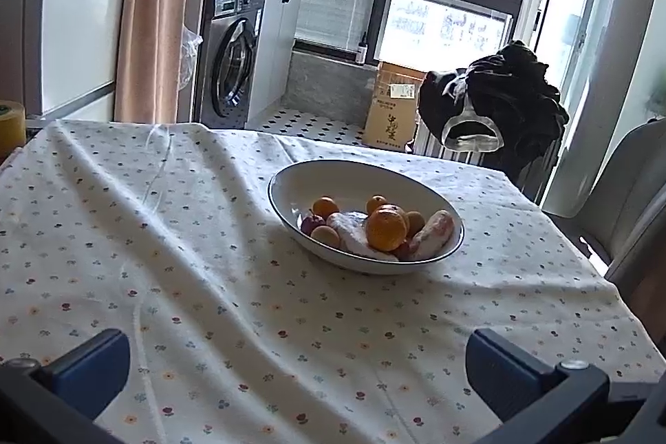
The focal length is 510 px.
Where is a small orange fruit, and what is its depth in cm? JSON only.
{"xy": [387, 226], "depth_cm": 47.1}
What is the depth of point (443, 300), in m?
0.465
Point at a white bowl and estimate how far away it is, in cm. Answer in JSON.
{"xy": [349, 182], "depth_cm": 59.4}
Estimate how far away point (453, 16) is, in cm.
280.7
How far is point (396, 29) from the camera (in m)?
2.932
